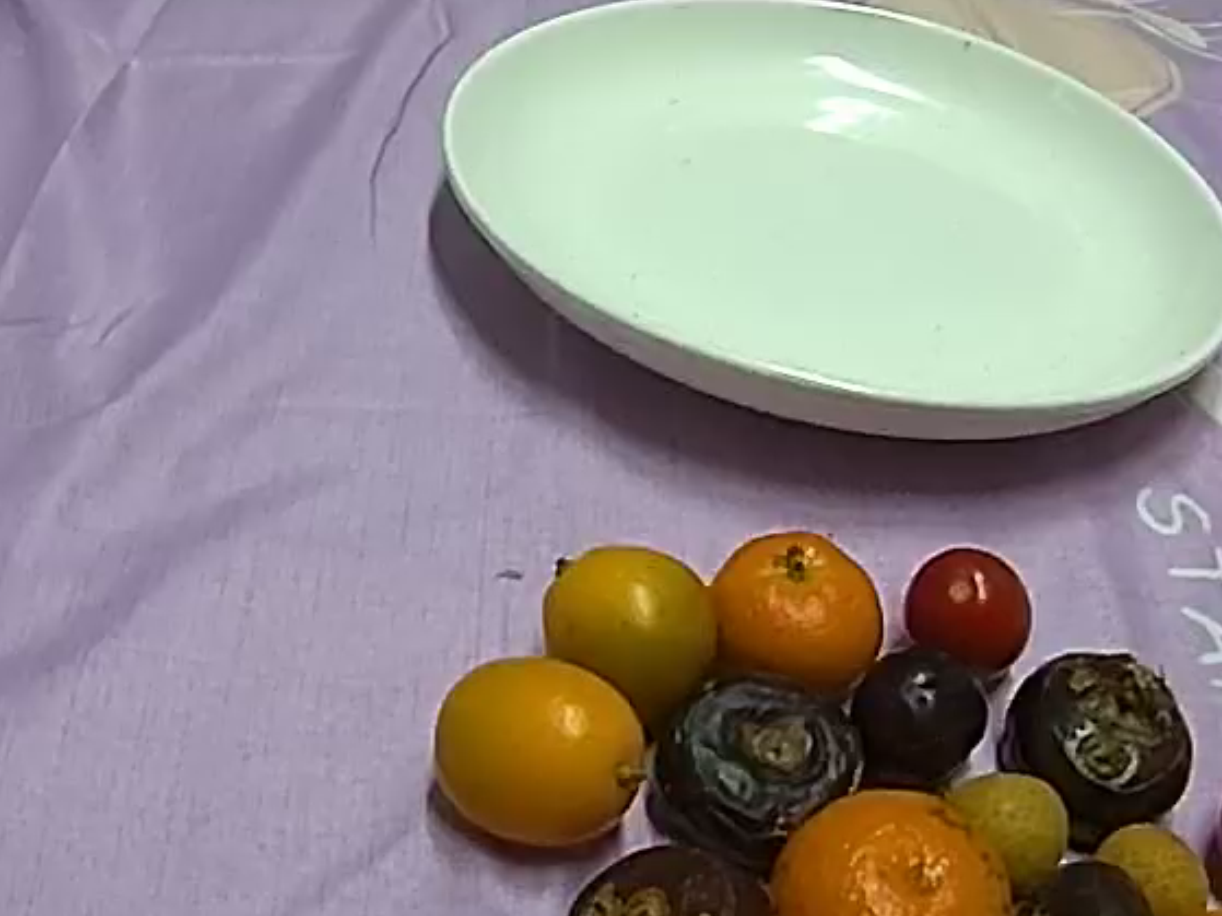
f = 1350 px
How far off is the yellow round fruit located at 543,753 from whoever took this picture? Round it. Spell it out. Nine inches
Does the yellow round fruit located at 543,753 measure wider than 1 inch across? Answer yes or no. Yes
What is the distance between the camera and the white plate? Round it. Spell it out. Seventeen inches
